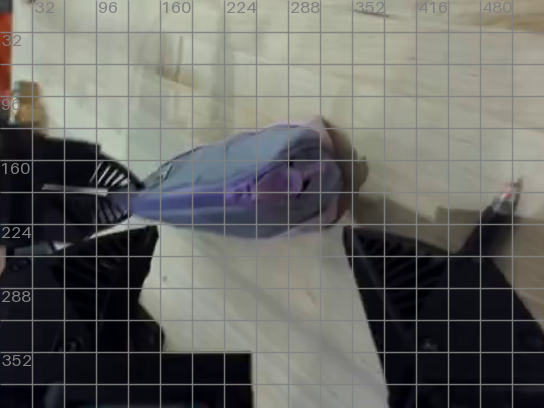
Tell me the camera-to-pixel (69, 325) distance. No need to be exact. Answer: 113 mm.
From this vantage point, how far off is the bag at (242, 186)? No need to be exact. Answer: 248 mm.
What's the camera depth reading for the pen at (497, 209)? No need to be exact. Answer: 233 mm.
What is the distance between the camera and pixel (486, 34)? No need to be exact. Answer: 234 mm.
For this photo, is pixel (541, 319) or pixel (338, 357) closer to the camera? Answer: Pixel (541, 319).
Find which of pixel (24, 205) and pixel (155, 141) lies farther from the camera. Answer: Pixel (155, 141).
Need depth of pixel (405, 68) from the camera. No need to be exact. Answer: 266 mm.
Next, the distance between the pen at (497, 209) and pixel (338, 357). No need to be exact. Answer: 164 mm.
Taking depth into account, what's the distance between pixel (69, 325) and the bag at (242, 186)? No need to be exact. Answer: 148 mm.
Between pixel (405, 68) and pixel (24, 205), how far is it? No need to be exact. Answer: 302 mm.
